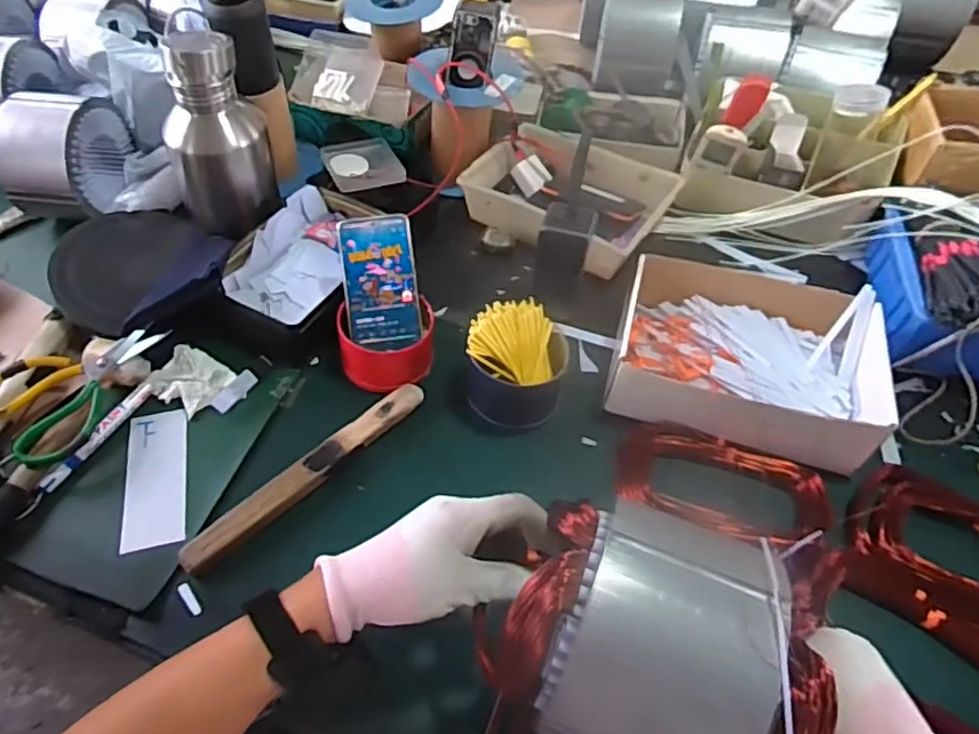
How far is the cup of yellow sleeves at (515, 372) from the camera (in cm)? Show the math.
Opposite edges: (515, 300), (515, 430)
Real span across the view ≈ 13.3 cm
Span in pixels = 430 - 300 = 130 px
Focal length ≈ 650 px
Depth = focal length * real span / span in pixels = 650 * 13.3 / 130 = 66.5 cm
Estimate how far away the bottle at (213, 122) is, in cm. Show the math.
Opposite edges: (172, 14), (248, 232)
Real span across the view ≈ 27.9 cm
Span in pixels = sqrt((248 - 172)^2 + (232 - 14)^2) = 231 px
Depth = focal length * real span / span in pixels = 650 * 27.9 / 231 = 78.5 cm
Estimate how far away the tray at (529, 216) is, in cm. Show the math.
Opposite edges: (481, 155), (651, 232)
Real span across the view ≈ 24.6 cm
Span in pixels = sqrt((651 - 481)^2 + (232 - 155)^2) = 187 px
Depth = focal length * real span / span in pixels = 650 * 24.6 / 187 = 85.5 cm
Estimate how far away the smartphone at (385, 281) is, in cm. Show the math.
Opposite edges: (372, 216), (388, 349)
Real span across the view ≈ 14.2 cm
Span in pixels = sqrt((388 - 372)^2 + (349 - 216)^2) = 134 px
Depth = focal length * real span / span in pixels = 650 * 14.2 / 134 = 68.9 cm
